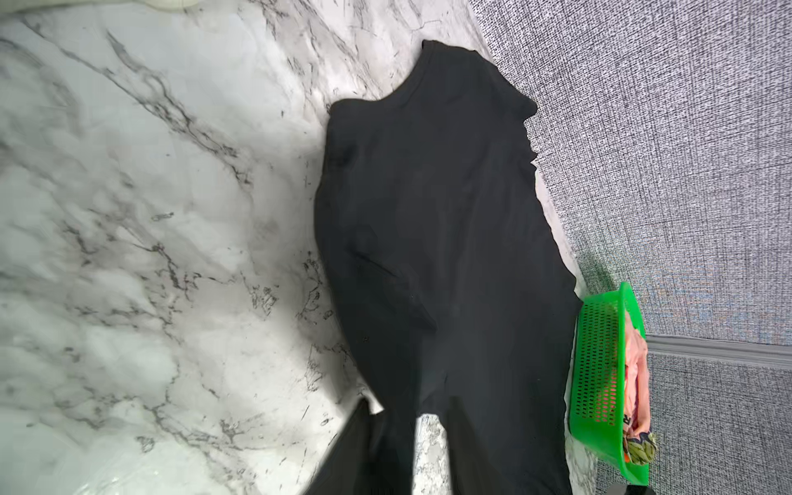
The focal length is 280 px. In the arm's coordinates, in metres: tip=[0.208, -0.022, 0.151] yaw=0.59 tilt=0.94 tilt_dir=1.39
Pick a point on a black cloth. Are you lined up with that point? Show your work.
Black cloth: at (452, 282)
Where the gripper would land, going straight down: (265, 349)
Gap right in the image ≈ 0.188 m
Gap up in the image ≈ 0.049 m
Image right, in the arm's axes = (cos(yaw), sin(yaw)) = (cos(0.59), sin(0.59)) = (0.831, 0.556)
Image up, in the arm's axes = (-sin(yaw), cos(yaw)) = (-0.556, 0.831)
Move = gap right · image right + gap up · image up = 0.188 · (0.831, 0.556) + 0.049 · (-0.556, 0.831) = (0.129, 0.145) m
Goal = tip + move = (0.208, -0.022) + (0.129, 0.145) = (0.337, 0.123) m
Distance to move = √(0.129² + 0.145²) = 0.194 m
Lined up (within 0.02 m)? 0.194 ≥ 0.02, so no
